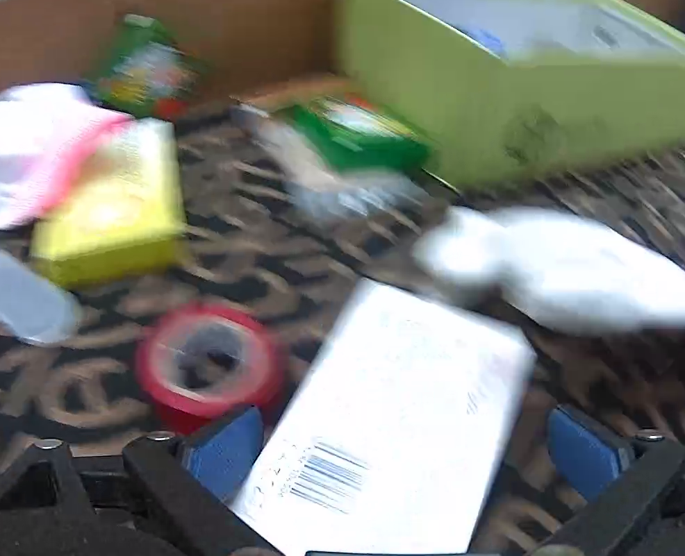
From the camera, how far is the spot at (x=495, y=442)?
16.9 cm
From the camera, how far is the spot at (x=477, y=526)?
14.9 cm
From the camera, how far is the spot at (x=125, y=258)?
21.5 cm
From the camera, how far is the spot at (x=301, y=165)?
26.9 cm
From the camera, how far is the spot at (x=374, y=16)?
29.9 cm
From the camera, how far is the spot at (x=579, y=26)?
42.4 cm
